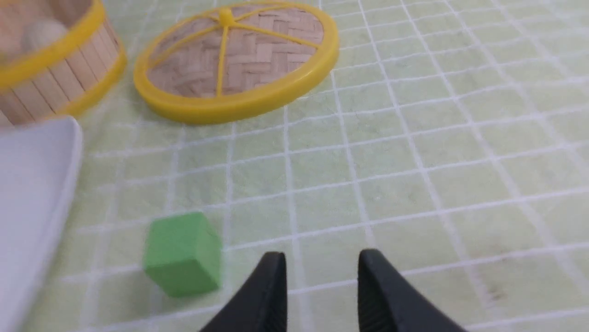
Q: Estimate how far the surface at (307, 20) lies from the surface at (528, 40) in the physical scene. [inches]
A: About 8.7 in apart.
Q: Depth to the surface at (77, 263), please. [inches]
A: Maybe 11.9 in.
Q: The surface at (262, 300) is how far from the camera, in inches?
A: Around 3.4 in.
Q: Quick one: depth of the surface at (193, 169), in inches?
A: About 13.6 in from the camera.
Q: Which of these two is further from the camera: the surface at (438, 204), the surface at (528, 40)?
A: Probably the surface at (528, 40).
